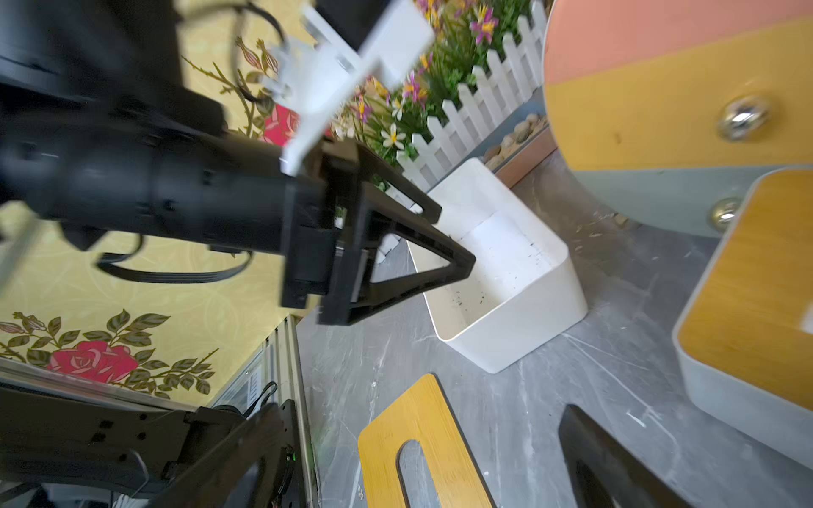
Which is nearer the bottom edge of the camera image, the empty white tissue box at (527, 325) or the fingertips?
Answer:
The fingertips
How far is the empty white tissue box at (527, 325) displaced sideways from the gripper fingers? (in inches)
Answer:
Right 3.9in
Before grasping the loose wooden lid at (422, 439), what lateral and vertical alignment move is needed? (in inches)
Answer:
Right 0.3in, down 8.2in
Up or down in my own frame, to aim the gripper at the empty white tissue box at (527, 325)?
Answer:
Down
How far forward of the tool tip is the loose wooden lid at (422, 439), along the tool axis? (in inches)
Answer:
~4.9in
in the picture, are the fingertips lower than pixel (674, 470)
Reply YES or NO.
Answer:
NO
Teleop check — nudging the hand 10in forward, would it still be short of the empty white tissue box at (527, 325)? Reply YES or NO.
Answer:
NO
